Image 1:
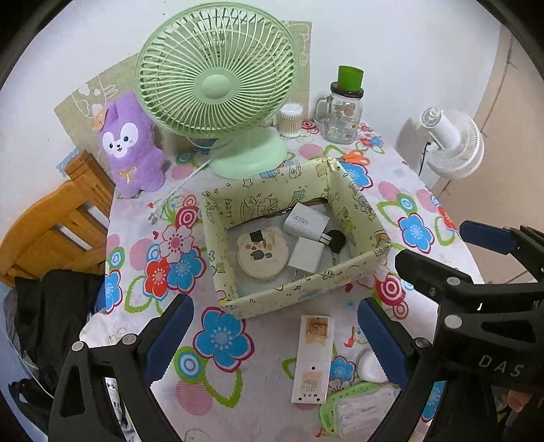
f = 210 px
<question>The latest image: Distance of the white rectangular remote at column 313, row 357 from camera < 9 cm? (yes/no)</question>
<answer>No</answer>
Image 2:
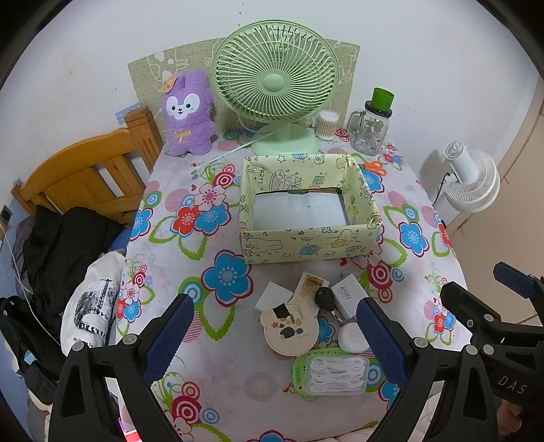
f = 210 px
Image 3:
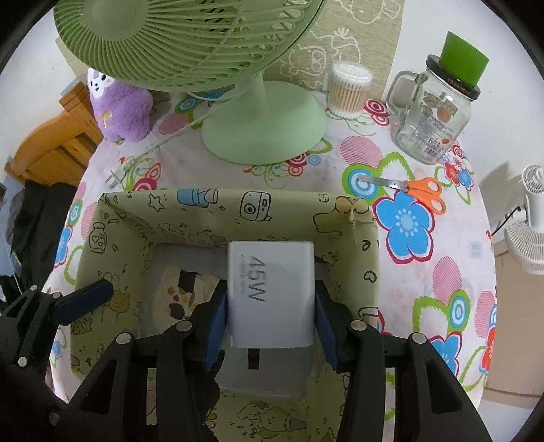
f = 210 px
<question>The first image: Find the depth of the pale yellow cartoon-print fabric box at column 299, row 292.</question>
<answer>21.1 cm</answer>
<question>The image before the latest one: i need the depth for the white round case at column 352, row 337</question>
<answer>26.0 cm</answer>
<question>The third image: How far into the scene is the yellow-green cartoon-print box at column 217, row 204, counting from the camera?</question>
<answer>11.4 cm</answer>
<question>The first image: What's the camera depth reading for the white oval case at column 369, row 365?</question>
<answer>21.5 cm</answer>
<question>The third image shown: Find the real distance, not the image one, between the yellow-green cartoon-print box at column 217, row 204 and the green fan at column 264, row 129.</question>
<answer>16.3 cm</answer>
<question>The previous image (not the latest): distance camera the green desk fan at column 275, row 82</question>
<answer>26.4 cm</answer>
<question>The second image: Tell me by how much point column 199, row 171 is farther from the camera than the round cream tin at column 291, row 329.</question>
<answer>18.3 cm</answer>
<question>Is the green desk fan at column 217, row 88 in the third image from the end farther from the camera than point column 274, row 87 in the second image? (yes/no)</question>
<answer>No</answer>
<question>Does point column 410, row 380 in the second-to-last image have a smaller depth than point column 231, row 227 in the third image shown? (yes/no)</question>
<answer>Yes</answer>
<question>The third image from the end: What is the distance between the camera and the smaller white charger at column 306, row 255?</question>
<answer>27.9 cm</answer>
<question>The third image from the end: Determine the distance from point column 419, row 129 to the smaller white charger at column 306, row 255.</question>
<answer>86.8 cm</answer>
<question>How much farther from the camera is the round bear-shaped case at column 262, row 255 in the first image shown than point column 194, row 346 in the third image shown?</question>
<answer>22.9 cm</answer>
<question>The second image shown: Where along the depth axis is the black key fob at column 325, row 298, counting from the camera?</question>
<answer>28.4 cm</answer>
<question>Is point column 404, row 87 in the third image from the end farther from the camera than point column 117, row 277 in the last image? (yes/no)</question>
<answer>Yes</answer>
